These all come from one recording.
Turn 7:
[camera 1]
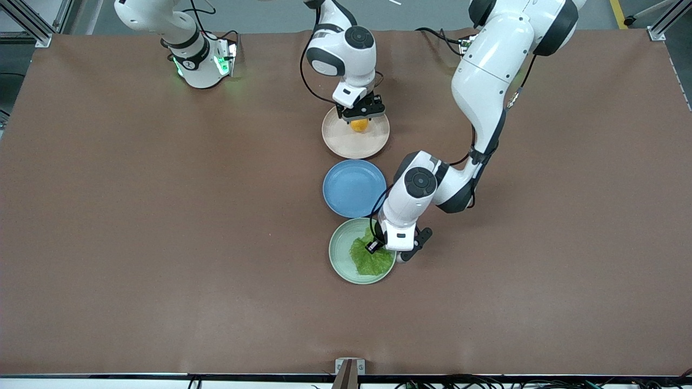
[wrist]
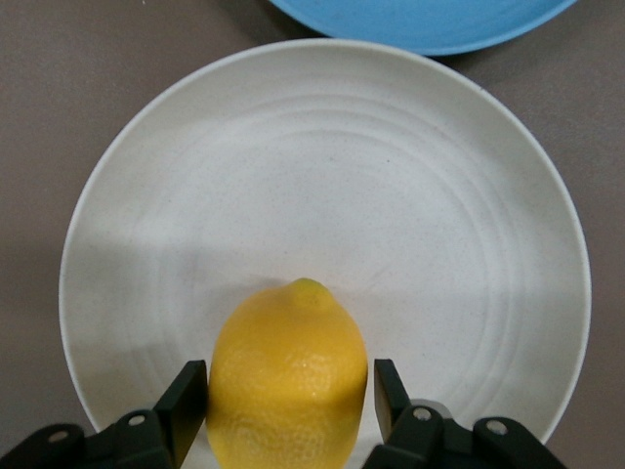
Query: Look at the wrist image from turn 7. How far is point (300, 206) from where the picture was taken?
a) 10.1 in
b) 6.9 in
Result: b
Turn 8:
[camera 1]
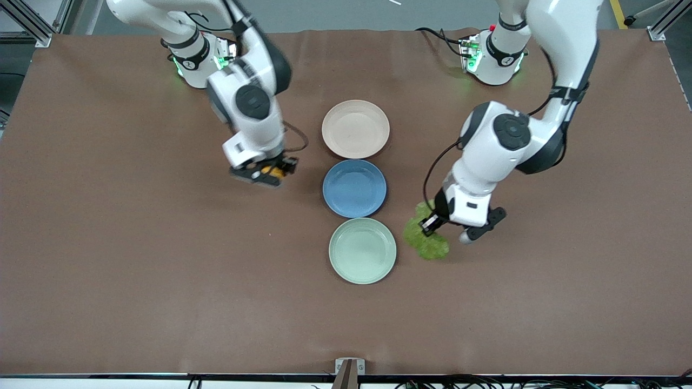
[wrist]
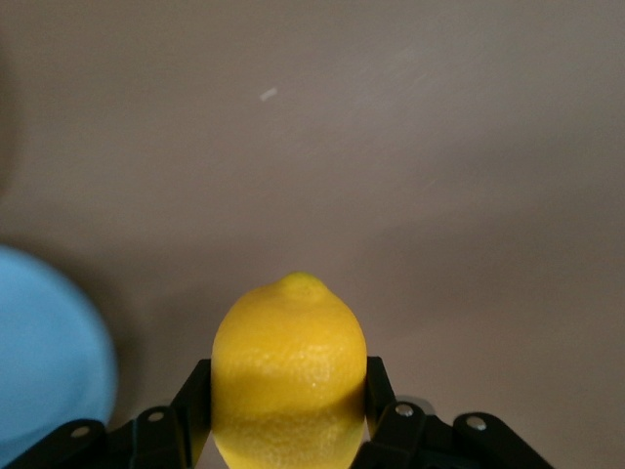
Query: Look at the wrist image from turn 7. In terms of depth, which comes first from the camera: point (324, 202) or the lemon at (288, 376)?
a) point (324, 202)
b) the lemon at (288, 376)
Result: b
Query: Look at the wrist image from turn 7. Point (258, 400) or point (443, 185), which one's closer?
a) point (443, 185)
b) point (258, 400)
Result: b
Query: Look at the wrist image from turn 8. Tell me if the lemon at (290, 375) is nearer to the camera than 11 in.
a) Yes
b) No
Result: a
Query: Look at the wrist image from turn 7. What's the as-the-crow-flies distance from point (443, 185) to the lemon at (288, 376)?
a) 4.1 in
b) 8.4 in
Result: a
